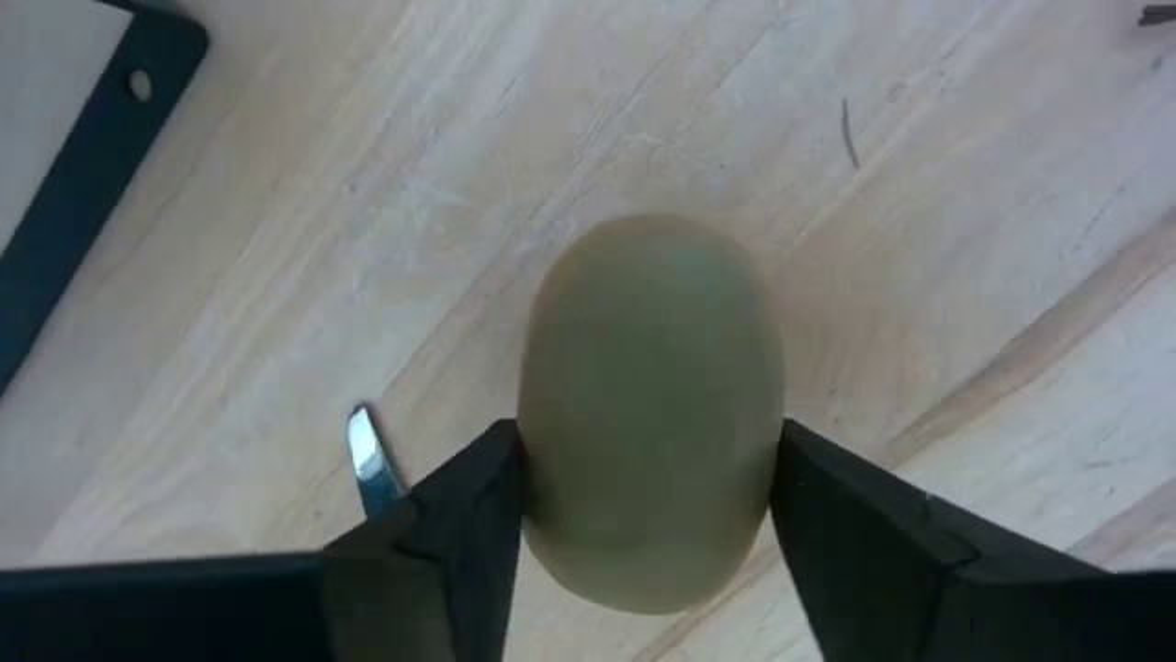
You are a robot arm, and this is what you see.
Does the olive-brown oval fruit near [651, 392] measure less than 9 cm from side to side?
Yes.

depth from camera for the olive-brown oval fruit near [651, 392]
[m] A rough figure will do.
0.09 m.

